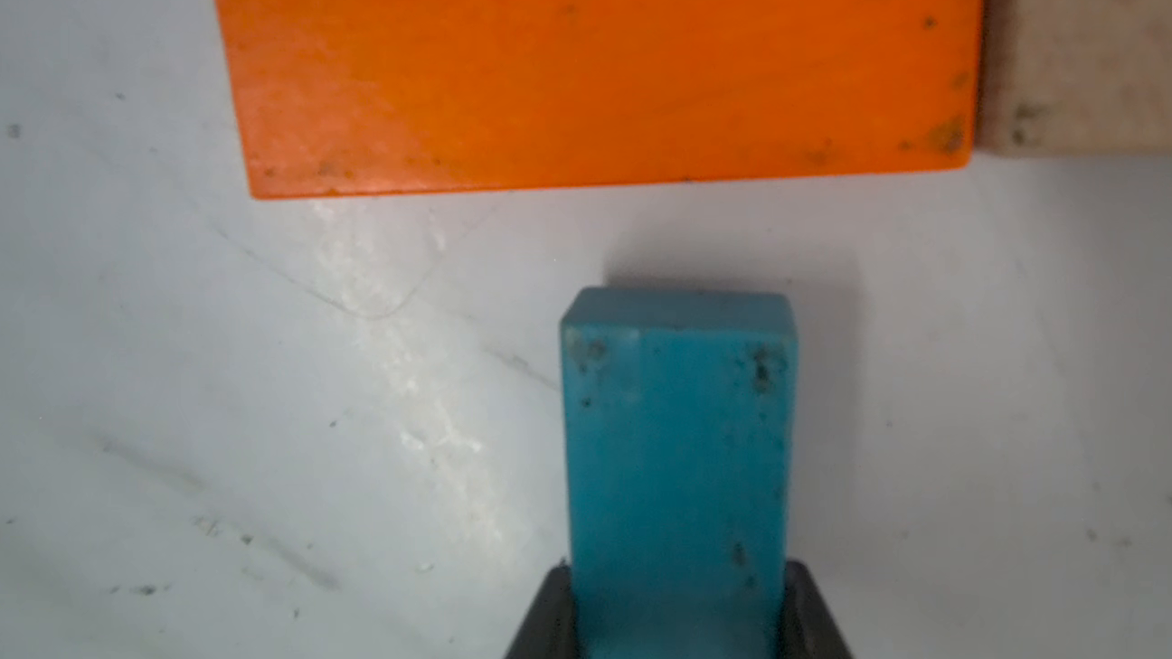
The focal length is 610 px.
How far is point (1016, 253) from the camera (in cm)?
8.9
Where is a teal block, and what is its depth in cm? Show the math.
Pixel: (645, 375)
Edges: (571, 556), (784, 556)
Span in pixels = 784 − 571 = 213 px
Actual span ≈ 2.7 cm
Distance = focal length × actual span / span in pixels = 610 × 2.7 / 213 = 7.7 cm
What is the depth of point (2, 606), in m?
0.104
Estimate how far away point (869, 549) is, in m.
0.101
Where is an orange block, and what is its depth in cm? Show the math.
Pixel: (741, 40)
Edges: (230, 71), (979, 30)
Span in pixels = √((979 − 230)² + (71 − 30)²) = 750 px
Actual span ≈ 8.7 cm
Distance = focal length × actual span / span in pixels = 610 × 8.7 / 750 = 7.1 cm
